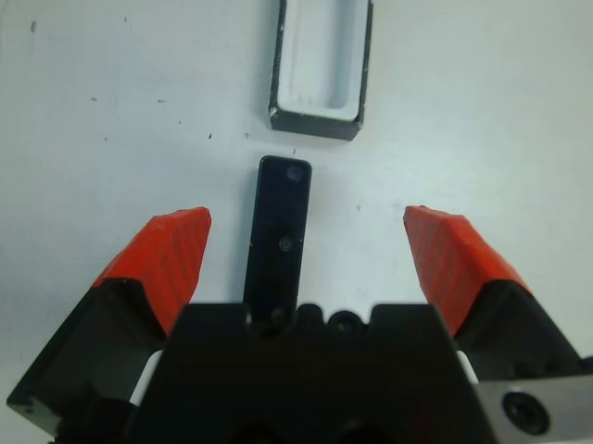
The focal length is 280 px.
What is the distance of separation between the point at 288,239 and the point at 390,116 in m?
0.10

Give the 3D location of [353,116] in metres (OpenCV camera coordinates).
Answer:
(0.024, -0.062, 0.138)

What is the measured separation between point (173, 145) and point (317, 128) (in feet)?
0.25

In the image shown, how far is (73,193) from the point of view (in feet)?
0.47

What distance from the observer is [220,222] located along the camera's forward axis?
15.0 cm

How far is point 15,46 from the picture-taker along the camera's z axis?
0.458 ft

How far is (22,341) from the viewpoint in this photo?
138 millimetres

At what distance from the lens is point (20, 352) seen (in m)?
0.14

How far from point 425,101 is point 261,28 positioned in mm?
103

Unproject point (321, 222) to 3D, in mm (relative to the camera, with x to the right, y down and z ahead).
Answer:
(9, -10, 156)

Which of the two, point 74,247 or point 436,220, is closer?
point 436,220

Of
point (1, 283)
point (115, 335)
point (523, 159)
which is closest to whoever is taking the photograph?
point (115, 335)

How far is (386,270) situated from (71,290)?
6.65 inches

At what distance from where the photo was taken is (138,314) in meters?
0.08

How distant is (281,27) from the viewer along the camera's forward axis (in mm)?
135

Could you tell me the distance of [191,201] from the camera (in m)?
0.15

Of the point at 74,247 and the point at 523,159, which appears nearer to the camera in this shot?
the point at 74,247

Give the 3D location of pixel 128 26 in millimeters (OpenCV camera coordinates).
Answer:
(-96, -116, 147)

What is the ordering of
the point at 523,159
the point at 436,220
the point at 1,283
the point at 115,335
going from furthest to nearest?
the point at 523,159 → the point at 1,283 → the point at 436,220 → the point at 115,335

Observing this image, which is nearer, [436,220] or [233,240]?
[436,220]

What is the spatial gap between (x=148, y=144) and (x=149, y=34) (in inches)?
2.40

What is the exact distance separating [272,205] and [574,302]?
0.20m

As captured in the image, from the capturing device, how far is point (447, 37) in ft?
0.54
